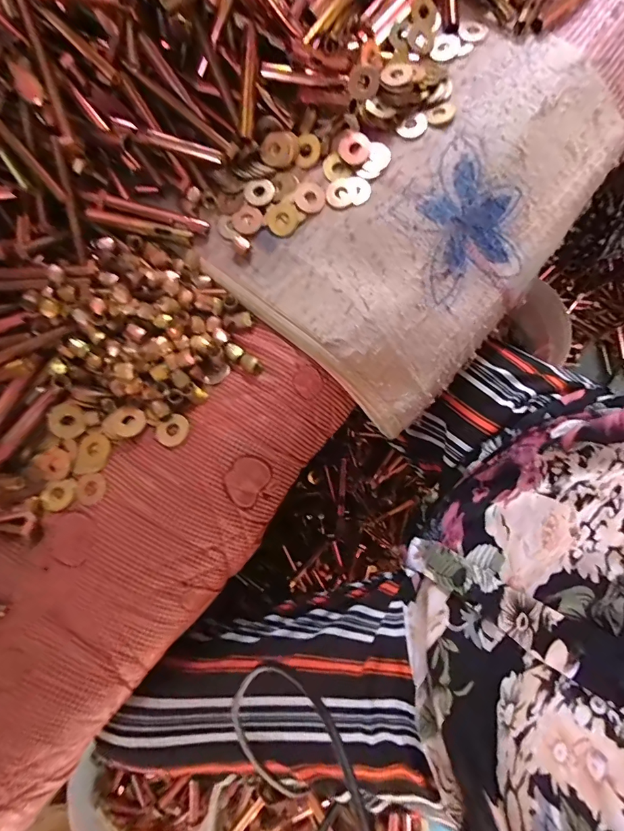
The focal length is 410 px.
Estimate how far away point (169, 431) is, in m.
0.306
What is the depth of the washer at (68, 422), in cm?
31.4
